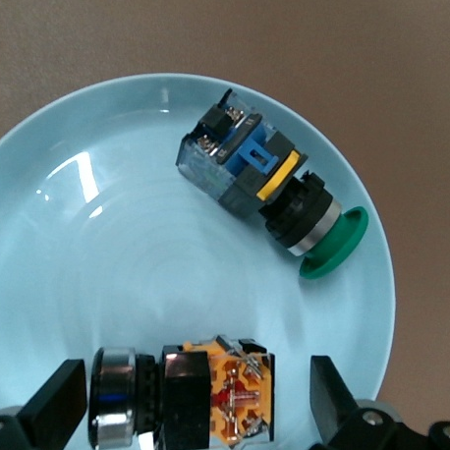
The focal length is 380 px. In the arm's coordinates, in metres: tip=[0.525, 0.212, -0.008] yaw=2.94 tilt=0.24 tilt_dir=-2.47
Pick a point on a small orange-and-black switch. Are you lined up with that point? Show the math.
Small orange-and-black switch: pixel (187, 398)
Spot straight below the gripper: (200, 366)
Error right in the image ≈ -0.007 m
Error up in the image ≈ -0.004 m
Image right, in the arm's axes = (cos(yaw), sin(yaw)) = (cos(2.94), sin(2.94)) = (-0.980, 0.200)
Image up, in the arm's axes = (-sin(yaw), cos(yaw)) = (-0.200, -0.980)
Move = error right × image right + error up × image up = -0.007 × (-0.980, 0.200) + (-0.004) × (-0.200, -0.980) = (0.008, 0.003) m
Target = tip + move = (0.525, 0.212) + (0.008, 0.003) = (0.533, 0.215) m
Distance to move = √(0.008² + 0.003²) = 0.009 m
Lined up (within 0.02 m)? 0.009 < 0.02, so yes
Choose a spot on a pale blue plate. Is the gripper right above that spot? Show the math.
Pale blue plate: pixel (26, 267)
Spot straight below the gripper: (200, 366)
Error right in the image ≈ -0.072 m
Error up in the image ≈ 0.044 m
Image right, in the arm's axes = (cos(yaw), sin(yaw)) = (cos(2.94), sin(2.94)) = (-0.980, 0.200)
Image up, in the arm's axes = (-sin(yaw), cos(yaw)) = (-0.200, -0.980)
Move = error right × image right + error up × image up = -0.072 × (-0.980, 0.200) + 0.044 × (-0.200, -0.980) = (0.062, -0.058) m
Target = tip + move = (0.525, 0.212) + (0.062, -0.058) = (0.587, 0.154) m
Distance to move = √(0.062² + (-0.058)²) = 0.085 m
Lined up (within 0.02 m)? 0.085 ≥ 0.02, so no
